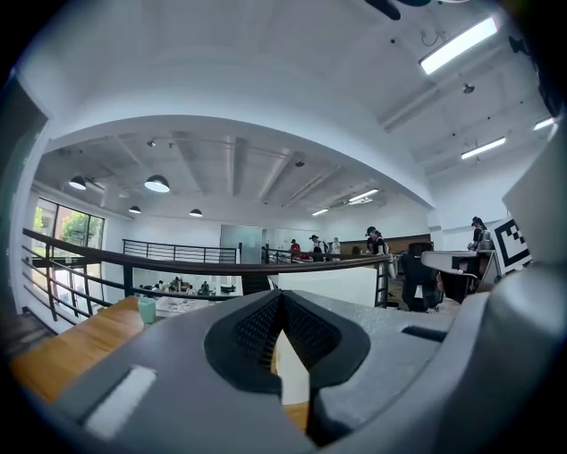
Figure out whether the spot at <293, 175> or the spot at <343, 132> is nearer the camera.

spot at <343, 132>

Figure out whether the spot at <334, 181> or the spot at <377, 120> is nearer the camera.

spot at <377, 120>

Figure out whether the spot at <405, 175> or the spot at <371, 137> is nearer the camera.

spot at <371, 137>

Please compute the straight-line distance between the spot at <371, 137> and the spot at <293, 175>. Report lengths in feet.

10.8

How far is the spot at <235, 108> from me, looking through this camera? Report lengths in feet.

3.3

